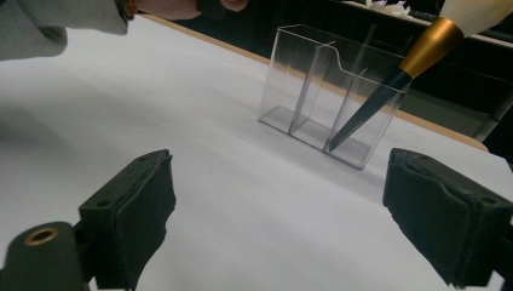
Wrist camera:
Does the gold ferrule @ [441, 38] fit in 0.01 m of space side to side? Nope
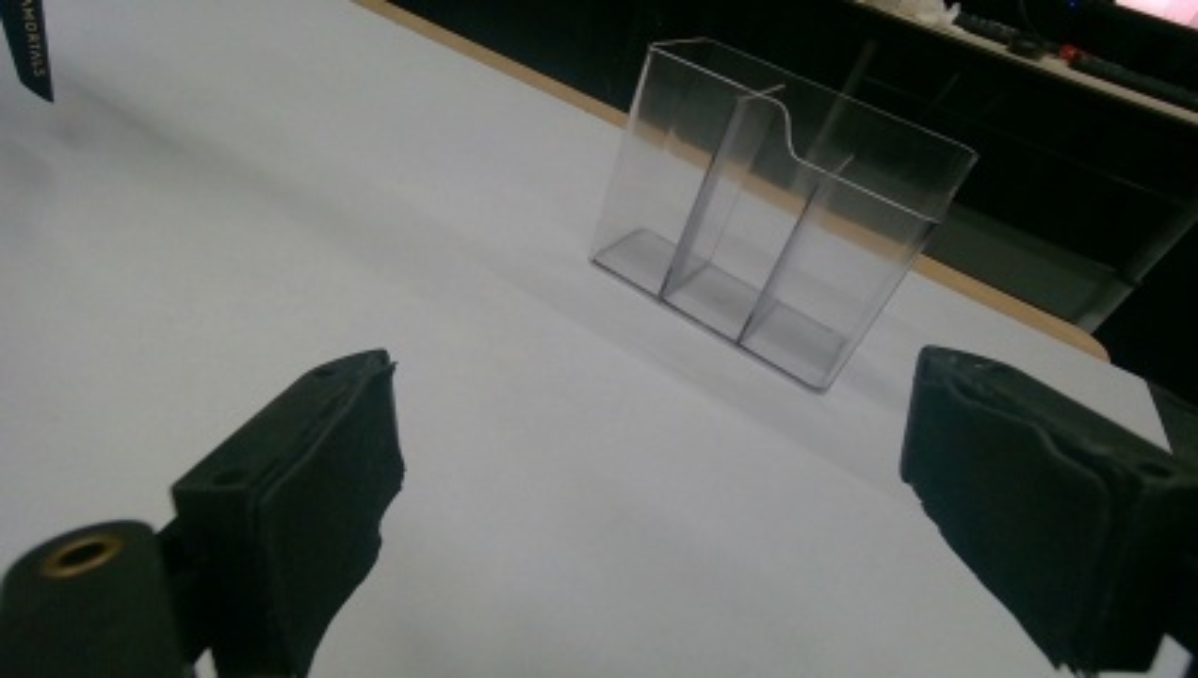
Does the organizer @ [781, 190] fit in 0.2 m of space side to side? Yep
